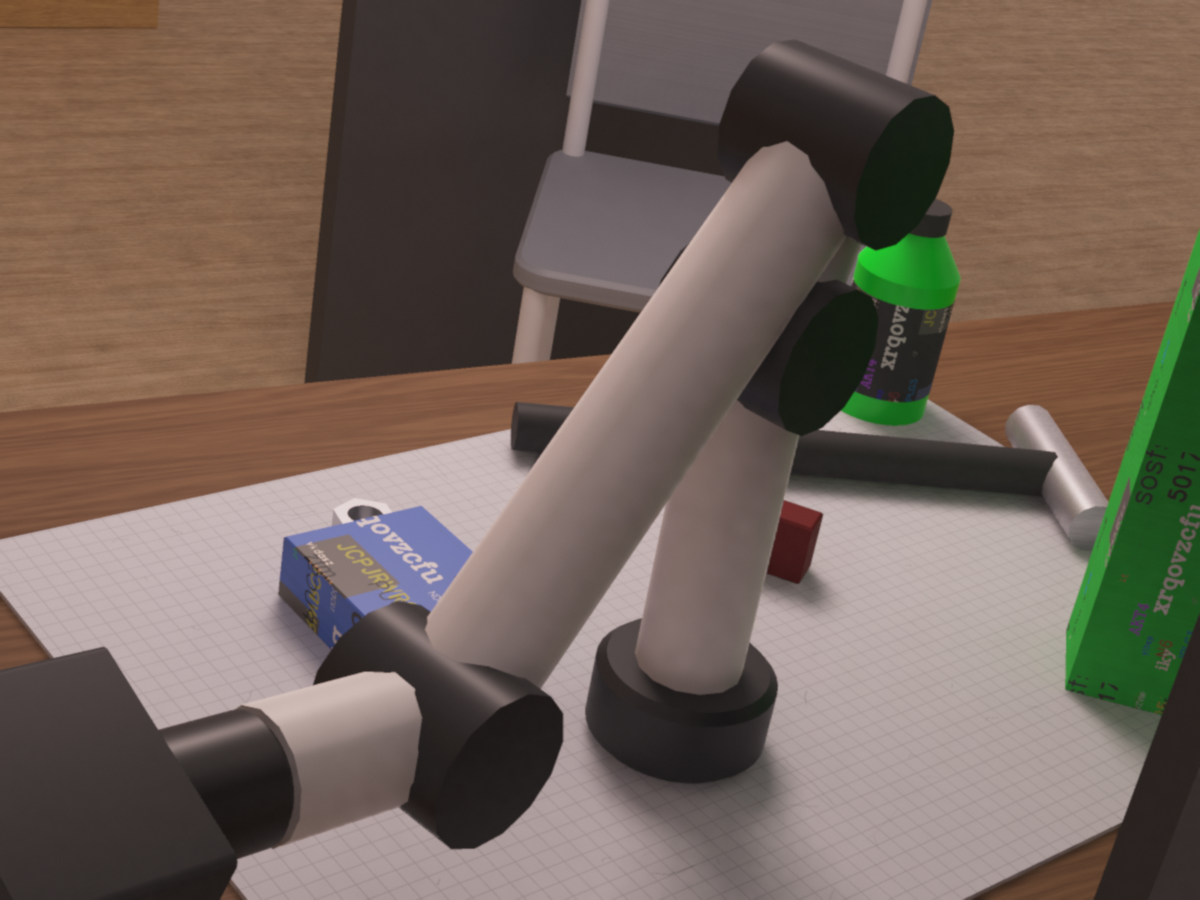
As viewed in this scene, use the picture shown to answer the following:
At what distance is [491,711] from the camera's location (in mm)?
589

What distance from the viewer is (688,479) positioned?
0.718 meters

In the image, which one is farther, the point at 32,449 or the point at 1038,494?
the point at 1038,494

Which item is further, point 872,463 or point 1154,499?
point 872,463

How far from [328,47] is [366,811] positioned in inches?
147.35

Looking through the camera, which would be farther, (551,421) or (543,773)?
(551,421)

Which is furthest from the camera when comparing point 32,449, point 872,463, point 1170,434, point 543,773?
point 872,463

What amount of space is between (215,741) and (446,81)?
1962mm

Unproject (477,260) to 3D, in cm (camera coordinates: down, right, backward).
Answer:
(-25.6, -16.5, -258.9)

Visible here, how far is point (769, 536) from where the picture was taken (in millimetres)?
730

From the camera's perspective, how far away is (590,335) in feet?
9.018

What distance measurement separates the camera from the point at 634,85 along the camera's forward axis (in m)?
2.402

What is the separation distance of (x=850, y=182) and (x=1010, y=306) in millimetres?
2912

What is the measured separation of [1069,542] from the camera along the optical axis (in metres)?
0.989

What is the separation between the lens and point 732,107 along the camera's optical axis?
0.677 metres

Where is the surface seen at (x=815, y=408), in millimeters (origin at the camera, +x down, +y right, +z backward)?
(-15, 78, -693)

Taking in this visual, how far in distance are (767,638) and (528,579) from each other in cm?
26.9

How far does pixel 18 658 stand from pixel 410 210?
177.9 cm

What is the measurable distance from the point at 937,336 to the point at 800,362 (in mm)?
405

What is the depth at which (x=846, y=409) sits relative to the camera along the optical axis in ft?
3.538

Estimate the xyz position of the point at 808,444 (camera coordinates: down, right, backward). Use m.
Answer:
(-0.003, 0.108, -0.989)

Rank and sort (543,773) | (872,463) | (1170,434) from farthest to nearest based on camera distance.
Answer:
(872,463) > (1170,434) > (543,773)

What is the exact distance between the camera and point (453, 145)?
248.2cm
